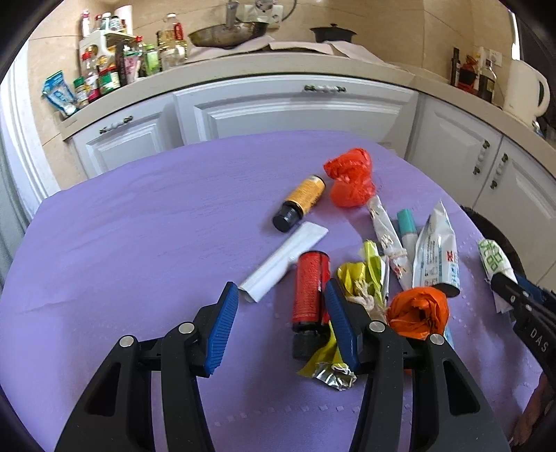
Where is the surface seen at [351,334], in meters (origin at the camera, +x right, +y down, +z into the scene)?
(0.027, 0.039, 0.073)

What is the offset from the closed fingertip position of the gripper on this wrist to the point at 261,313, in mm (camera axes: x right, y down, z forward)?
(-13, 19, 5)

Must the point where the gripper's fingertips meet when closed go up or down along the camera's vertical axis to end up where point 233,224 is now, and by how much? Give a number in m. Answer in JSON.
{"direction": "up", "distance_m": 0.044}

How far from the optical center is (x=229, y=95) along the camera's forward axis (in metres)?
0.437

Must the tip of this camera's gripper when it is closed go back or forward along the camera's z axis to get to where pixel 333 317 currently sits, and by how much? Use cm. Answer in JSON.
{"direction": "back", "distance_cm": 3.1}

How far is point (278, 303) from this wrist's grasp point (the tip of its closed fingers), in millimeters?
16

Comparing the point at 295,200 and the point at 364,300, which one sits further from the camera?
the point at 295,200

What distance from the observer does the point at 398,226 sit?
18.8 cm

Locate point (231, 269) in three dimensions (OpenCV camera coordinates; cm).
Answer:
(-3.8, 2.8, 16.2)

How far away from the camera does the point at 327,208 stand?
0.210 meters

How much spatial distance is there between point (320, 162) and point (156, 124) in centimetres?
48.3

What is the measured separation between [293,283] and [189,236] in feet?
0.351

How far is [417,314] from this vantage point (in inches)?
3.96

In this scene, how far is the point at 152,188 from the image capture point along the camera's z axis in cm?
25.4

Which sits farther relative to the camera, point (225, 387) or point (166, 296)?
point (166, 296)

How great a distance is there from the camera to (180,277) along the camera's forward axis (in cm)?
15.5

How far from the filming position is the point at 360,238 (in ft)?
0.593

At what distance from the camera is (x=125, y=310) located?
5.15 inches

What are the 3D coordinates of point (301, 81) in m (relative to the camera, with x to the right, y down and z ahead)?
(0.054, -0.394, 0.450)

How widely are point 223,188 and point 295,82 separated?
0.409 meters

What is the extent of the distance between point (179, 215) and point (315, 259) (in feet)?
0.502

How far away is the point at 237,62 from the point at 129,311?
564 millimetres

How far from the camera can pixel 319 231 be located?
185 mm

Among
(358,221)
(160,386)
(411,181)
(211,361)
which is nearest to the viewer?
(211,361)

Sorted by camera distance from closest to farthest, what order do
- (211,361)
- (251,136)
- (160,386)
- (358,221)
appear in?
(211,361) → (160,386) → (358,221) → (251,136)

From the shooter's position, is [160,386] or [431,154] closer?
[160,386]
